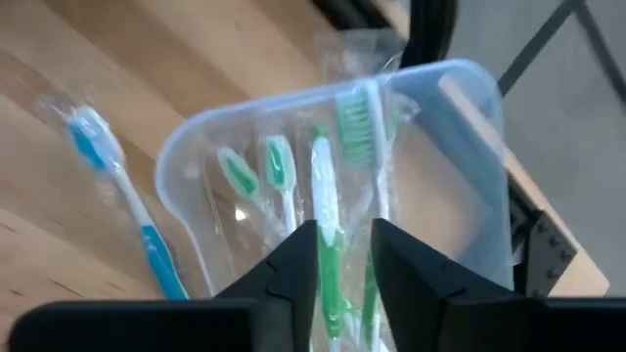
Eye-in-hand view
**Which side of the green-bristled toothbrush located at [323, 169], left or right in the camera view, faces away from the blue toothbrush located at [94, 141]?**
right

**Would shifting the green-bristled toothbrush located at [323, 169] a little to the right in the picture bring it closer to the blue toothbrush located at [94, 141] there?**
no

